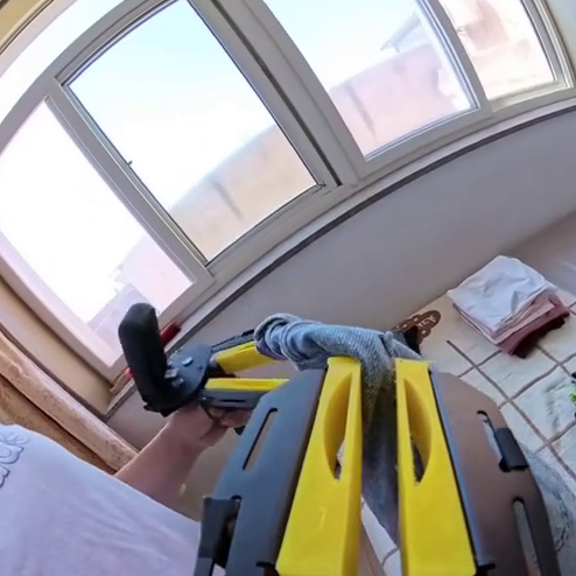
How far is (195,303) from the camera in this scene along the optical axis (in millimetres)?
1396

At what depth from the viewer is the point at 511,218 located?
46.24 inches

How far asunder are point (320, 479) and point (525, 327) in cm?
96.4

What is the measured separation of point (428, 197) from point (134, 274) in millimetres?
1208

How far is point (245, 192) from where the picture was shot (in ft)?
4.47

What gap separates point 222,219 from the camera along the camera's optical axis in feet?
4.56

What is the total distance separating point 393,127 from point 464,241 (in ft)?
1.90

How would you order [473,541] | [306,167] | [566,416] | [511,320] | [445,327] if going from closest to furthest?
[473,541] < [566,416] < [511,320] < [445,327] < [306,167]

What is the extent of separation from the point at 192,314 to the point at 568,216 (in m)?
1.73

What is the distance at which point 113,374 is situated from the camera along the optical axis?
148.7 cm

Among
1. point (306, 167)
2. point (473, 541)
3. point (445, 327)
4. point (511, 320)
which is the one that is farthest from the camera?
point (306, 167)

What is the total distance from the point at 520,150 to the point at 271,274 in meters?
1.11

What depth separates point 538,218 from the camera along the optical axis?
117.7cm

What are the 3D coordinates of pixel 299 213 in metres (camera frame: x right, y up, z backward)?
(0.035, 0.296, -1.343)

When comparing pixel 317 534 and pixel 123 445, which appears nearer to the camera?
pixel 317 534

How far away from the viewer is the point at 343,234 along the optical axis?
46.21 inches

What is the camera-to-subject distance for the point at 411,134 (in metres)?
1.31

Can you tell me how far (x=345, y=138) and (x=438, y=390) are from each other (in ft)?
4.39

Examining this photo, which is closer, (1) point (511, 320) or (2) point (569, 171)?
(1) point (511, 320)

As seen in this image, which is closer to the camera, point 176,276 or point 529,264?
point 529,264

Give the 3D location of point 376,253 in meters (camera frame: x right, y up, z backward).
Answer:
(0.314, 0.134, -1.195)

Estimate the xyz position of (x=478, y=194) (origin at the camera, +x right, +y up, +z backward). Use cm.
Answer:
(70.4, 41.8, -115.0)

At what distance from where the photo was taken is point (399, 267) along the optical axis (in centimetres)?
121.3
